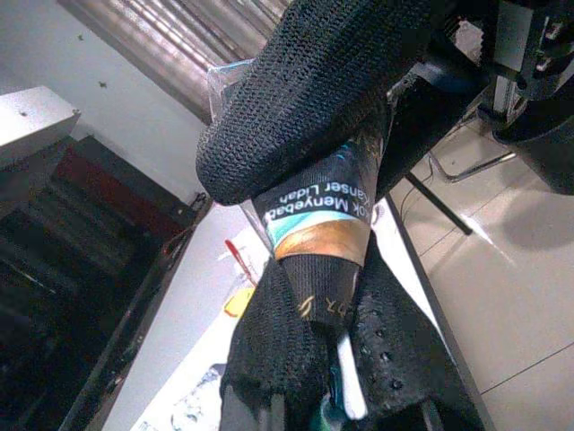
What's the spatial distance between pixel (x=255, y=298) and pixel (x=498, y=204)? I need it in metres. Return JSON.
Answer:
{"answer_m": 1.194}
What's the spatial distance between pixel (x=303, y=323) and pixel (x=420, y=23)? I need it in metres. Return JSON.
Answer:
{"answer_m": 0.058}
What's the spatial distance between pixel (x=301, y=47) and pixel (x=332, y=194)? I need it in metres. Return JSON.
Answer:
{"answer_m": 0.029}
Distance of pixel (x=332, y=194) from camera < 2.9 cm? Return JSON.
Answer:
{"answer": false}
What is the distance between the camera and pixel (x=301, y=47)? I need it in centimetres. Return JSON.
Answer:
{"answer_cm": 7.0}
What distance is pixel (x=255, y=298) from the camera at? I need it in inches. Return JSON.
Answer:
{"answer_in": 2.6}
